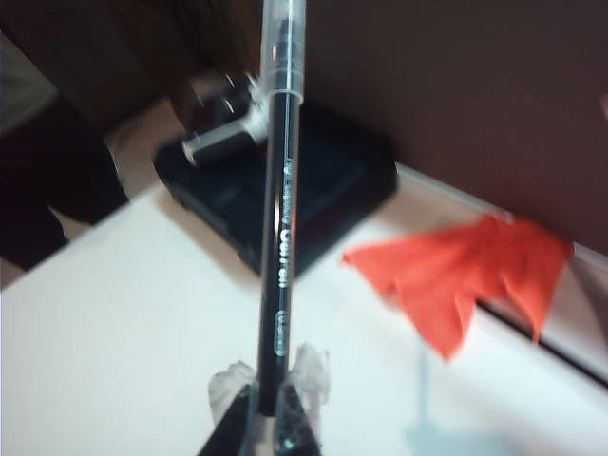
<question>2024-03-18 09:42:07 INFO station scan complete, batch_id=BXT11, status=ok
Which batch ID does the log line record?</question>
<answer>Batch ID BXT11</answer>
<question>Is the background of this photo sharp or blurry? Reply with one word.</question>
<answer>Blurry</answer>
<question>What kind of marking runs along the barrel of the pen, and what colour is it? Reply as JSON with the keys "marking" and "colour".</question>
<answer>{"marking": "lettering", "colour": "white"}</answer>
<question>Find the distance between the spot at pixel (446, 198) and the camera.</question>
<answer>666 mm</answer>
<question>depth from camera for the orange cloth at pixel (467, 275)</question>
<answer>540 mm</answer>
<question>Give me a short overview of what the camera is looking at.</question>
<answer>A black pen with a clear cap is held upright close to the camera, above a white tabletop. Behind it are a dark box-like object with a whitish item on top and a crumpled orange-red cloth. A dark surface rises along the back.</answer>
